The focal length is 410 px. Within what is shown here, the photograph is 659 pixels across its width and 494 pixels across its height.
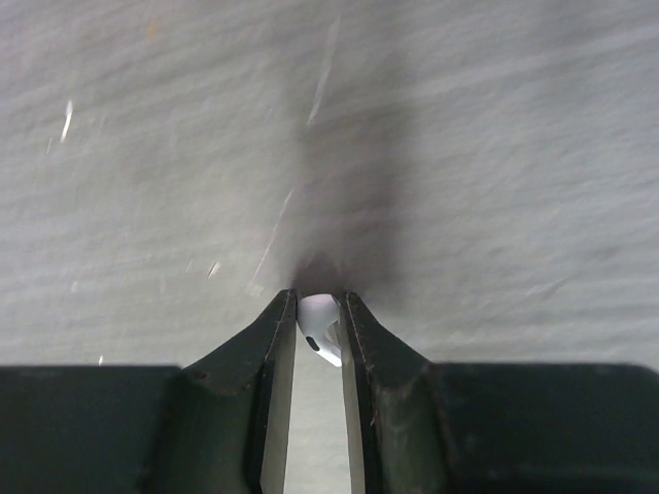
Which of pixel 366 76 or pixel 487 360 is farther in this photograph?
pixel 487 360

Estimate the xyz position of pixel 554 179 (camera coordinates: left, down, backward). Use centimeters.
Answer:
(-6.8, -2.1, -11.8)

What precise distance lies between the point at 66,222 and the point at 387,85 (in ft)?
0.436

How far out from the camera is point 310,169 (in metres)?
0.131

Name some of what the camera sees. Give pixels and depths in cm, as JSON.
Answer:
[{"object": "white earbud", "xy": [320, 327], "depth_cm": 14.9}]

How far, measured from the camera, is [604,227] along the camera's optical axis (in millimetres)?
122

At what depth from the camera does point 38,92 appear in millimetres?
136

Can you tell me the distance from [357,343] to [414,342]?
0.066m

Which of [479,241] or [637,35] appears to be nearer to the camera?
[637,35]

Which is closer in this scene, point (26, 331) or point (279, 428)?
point (279, 428)

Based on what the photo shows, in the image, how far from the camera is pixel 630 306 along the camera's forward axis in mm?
131

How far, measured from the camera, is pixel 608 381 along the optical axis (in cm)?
3.3

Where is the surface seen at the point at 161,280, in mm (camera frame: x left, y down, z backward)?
(66, 12, -163)

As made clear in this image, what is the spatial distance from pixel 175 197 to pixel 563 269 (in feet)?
0.439

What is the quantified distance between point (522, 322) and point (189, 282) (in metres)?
0.125

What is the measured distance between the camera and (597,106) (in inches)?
4.25

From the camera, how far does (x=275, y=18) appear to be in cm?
11.3

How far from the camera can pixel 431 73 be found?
0.112m
